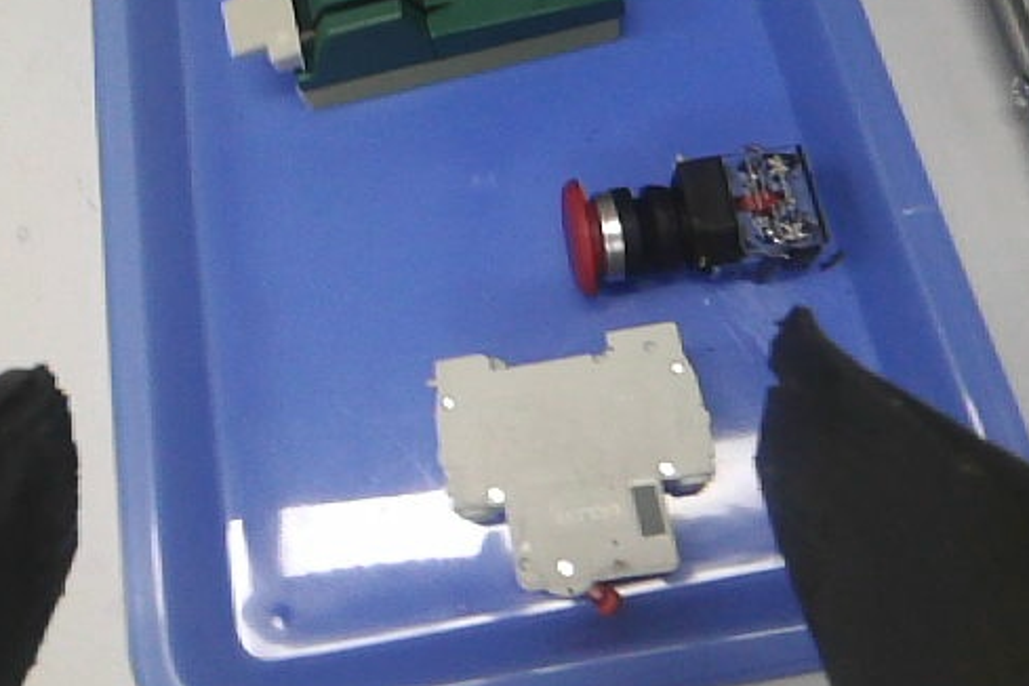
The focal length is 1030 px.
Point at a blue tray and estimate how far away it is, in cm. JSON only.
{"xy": [299, 257], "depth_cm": 36.9}
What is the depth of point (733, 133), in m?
0.355
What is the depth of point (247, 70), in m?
0.400
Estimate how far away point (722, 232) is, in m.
0.315
